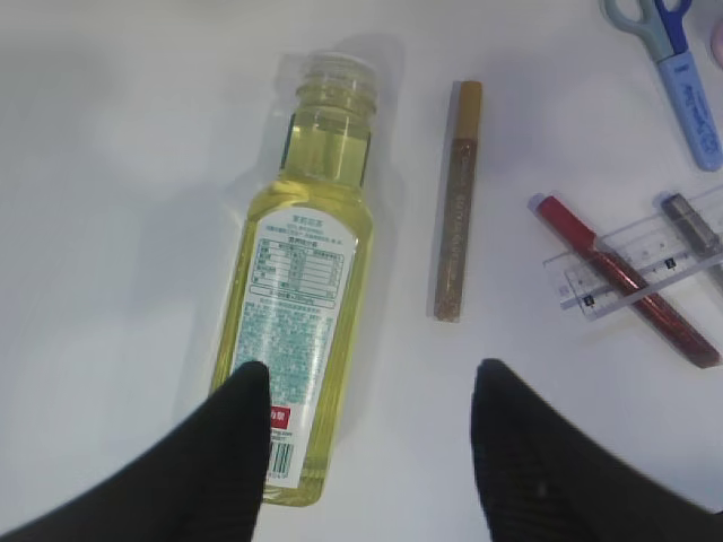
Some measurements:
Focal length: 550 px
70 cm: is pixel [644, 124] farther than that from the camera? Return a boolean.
False
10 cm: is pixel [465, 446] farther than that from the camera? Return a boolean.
True
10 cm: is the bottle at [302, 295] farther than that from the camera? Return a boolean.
True
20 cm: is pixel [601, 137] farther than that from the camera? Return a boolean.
True
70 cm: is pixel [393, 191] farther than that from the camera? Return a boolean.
False
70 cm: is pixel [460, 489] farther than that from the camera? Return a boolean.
False
